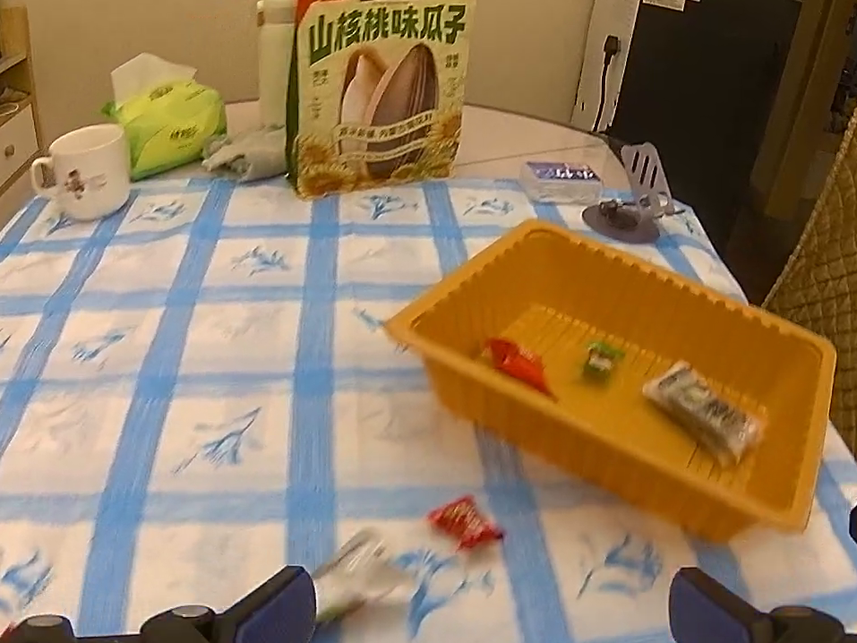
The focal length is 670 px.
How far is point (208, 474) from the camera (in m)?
0.386
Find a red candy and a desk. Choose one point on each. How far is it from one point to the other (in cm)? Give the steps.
Red candy: pixel (464, 522), depth ≈ 37.3 cm
Desk: pixel (64, 405), depth ≈ 40.8 cm
Difference across the image ≈ 29.8 cm
Depth difference = 40.8 - 37.3 = 3.5 cm
Straight-line distance = sqrt(difference across the image^2 + depth difference^2) = sqrt(29.8^2 + 3.5^2) = 30.0 cm
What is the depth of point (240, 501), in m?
0.376
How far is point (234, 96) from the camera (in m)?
1.233
